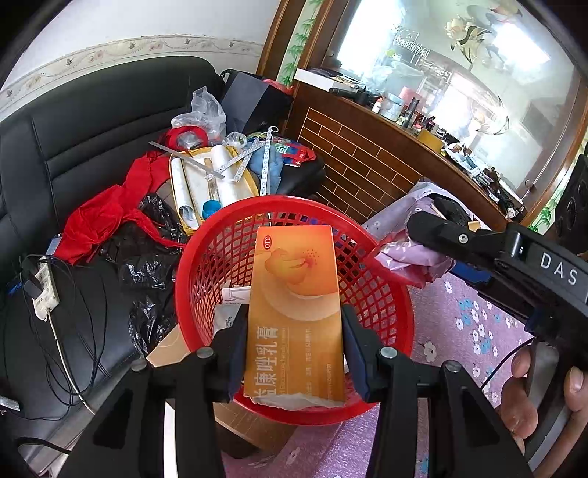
Is the point at (100, 212) or the point at (398, 86) the nearer one? The point at (100, 212) sits closer.
Distance of the point at (294, 330) relative to the point at (165, 219), in mm? That's roughly 604 mm.
Where in the image do you see the long orange medicine box, and how far from the camera (in mm)? (296, 294), 108 mm
